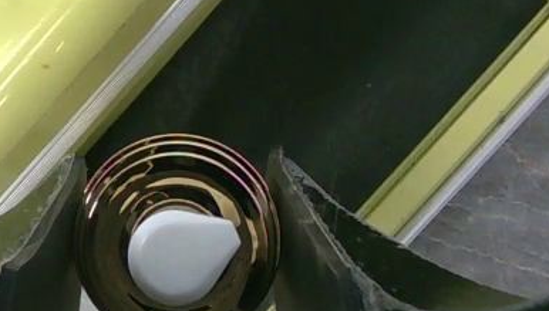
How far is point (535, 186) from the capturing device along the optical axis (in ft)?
1.02

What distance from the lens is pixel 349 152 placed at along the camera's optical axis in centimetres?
31.4

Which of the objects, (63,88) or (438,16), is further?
(438,16)

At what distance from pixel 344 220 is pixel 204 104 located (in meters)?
0.23

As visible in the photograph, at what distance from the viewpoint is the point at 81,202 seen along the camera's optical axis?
11.8 centimetres

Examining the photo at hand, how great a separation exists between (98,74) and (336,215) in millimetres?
110

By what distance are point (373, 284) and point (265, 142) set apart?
0.796 feet

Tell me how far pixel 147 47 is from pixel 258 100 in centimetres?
11.6

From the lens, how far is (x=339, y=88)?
316 millimetres

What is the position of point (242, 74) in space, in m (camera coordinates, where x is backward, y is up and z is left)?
(-0.321, 0.043, 0.017)

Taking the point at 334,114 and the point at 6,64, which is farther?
the point at 334,114

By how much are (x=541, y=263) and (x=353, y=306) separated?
258 millimetres

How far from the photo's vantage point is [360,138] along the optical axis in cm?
31.3

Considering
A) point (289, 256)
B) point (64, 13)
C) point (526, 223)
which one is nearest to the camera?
point (289, 256)

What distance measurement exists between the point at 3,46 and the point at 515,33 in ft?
0.79

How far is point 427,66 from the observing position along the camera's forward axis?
312 mm

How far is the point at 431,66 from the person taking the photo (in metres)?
0.31

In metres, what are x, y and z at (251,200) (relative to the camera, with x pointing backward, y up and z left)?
(-0.125, -0.009, 0.005)

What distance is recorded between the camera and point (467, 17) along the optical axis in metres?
0.31

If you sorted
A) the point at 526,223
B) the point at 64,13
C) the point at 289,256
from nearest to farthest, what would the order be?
the point at 289,256, the point at 64,13, the point at 526,223

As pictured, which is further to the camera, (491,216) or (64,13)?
(491,216)

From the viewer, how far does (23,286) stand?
0.08 m

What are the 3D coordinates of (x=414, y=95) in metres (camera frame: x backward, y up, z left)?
(-0.312, 0.030, -0.067)
